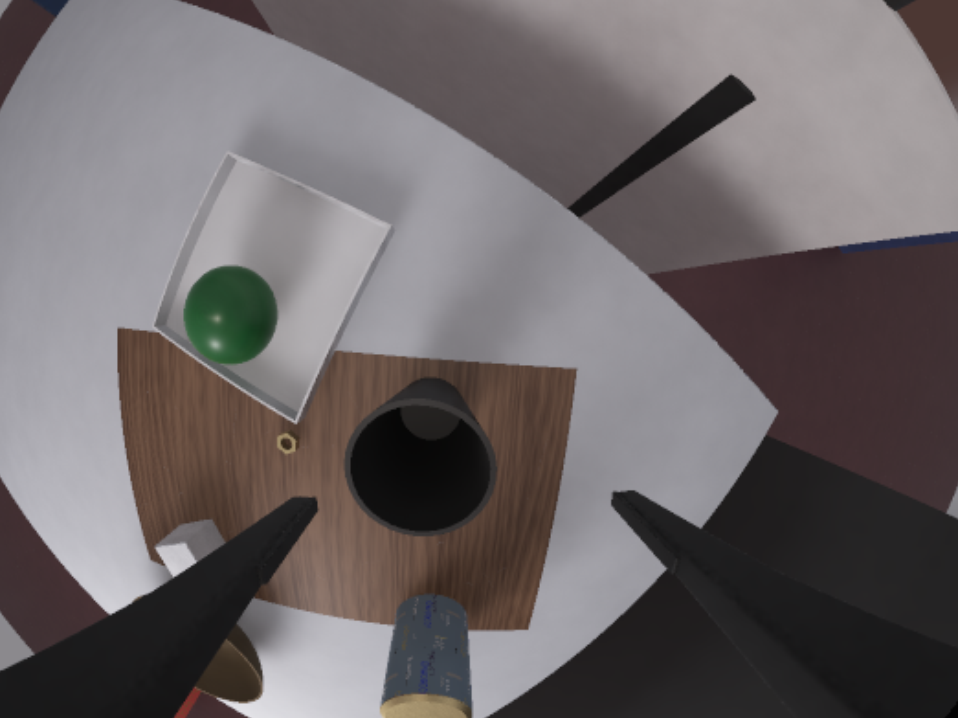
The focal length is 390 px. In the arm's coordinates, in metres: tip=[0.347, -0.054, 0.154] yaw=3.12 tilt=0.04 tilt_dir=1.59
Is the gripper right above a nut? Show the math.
Nut: at (283, 445)
Going straight down, the gripper lands at: (457, 404)
Gap right in the picture ≈ -0.137 m
Gap up in the picture ≈ -0.052 m
Picture right, in the arm's axes = (cos(yaw), sin(yaw)) = (cos(3.12), sin(3.12)) = (-1.000, 0.022)
Picture up, in the arm's axes = (-sin(yaw), cos(yaw)) = (-0.022, -1.000)
Move = gap right × picture right + gap up × picture up = -0.137 × (-1.000, 0.022) + (-0.052) × (-0.022, -1.000) = (0.138, 0.049) m
New position = tip + move = (0.347, -0.054) + (0.138, 0.049) = (0.485, -0.005) m
Length of the move = √(0.138² + 0.049²) = 0.146 m
Lined up (within 0.02 m)? 0.146 ≥ 0.02, so no
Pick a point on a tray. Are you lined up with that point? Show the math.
Tray: at (296, 265)
Going straight down, the gripper lands at: (457, 404)
Gap right in the picture ≈ -0.120 m
Gap up in the picture ≈ 0.087 m
Picture right, in the arm's axes = (cos(yaw), sin(yaw)) = (cos(3.12), sin(3.12)) = (-1.000, 0.022)
Picture up, in the arm's axes = (-sin(yaw), cos(yaw)) = (-0.022, -1.000)
Move = gap right × picture right + gap up × picture up = -0.120 × (-1.000, 0.022) + 0.087 × (-0.022, -1.000) = (0.118, -0.090) m
New position = tip + move = (0.347, -0.054) + (0.118, -0.090) = (0.465, -0.144) m
Length of the move = √(0.118² + (-0.090)²) = 0.148 m
Lined up (within 0.02 m)? 0.148 ≥ 0.02, so no
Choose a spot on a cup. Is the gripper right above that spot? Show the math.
Cup: at (421, 461)
Going straight down, the gripper lands at: (457, 404)
Gap right in the picture ≈ -0.023 m
Gap up in the picture ≈ -0.046 m
Picture right, in the arm's axes = (cos(yaw), sin(yaw)) = (cos(3.12), sin(3.12)) = (-1.000, 0.022)
Picture up, in the arm's axes = (-sin(yaw), cos(yaw)) = (-0.022, -1.000)
Move = gap right × picture right + gap up × picture up = -0.023 × (-1.000, 0.022) + (-0.046) × (-0.022, -1.000) = (0.024, 0.045) m
New position = tip + move = (0.347, -0.054) + (0.024, 0.045) = (0.371, -0.009) m
Length of the move = √(0.024² + 0.045²) = 0.051 m
Lined up (within 0.02 m)? 0.051 ≥ 0.02, so no
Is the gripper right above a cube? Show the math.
Cube: at (189, 544)
Going straight down, the gripper lands at: (457, 404)
Gap right in the picture ≈ -0.229 m
Gap up in the picture ≈ -0.143 m
Picture right, in the arm's axes = (cos(yaw), sin(yaw)) = (cos(3.12), sin(3.12)) = (-1.000, 0.022)
Picture up, in the arm's axes = (-sin(yaw), cos(yaw)) = (-0.022, -1.000)
Move = gap right × picture right + gap up × picture up = -0.229 × (-1.000, 0.022) + (-0.143) × (-0.022, -1.000) = (0.232, 0.138) m
New position = tip + move = (0.347, -0.054) + (0.232, 0.138) = (0.579, 0.084) m
Length of the move = √(0.232² + 0.138²) = 0.270 m
Lined up (within 0.02 m)? 0.270 ≥ 0.02, so no
